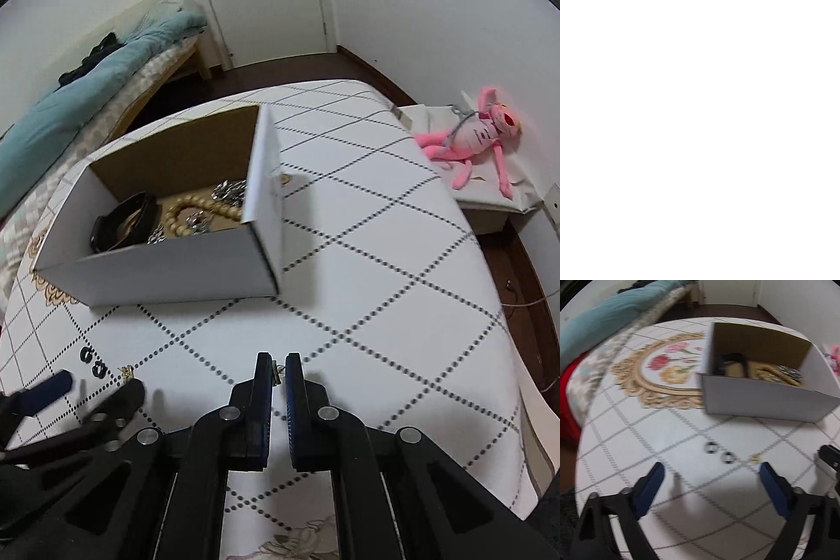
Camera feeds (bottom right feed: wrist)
The distance from pixel x=615, y=489 to the floral medallion at x=667, y=370 is 8.0 inches.
Pixel x=774, y=409 has a depth from the camera of 5.4 inches.
In the depth comparison of the white cardboard box at x=764, y=400 and the floral medallion at x=667, y=370, the closer one is the white cardboard box.
The range from the camera to pixel x=696, y=407 is 6.9 inches.
The camera is separated from pixel x=715, y=512 by 4.7 inches.
The depth of pixel x=736, y=506 is 4.7 inches.
Relative to the camera, pixel x=651, y=513 sits at a depth of 4.8 inches.
Looking through the camera, pixel x=737, y=503 is about 4.7 inches away.
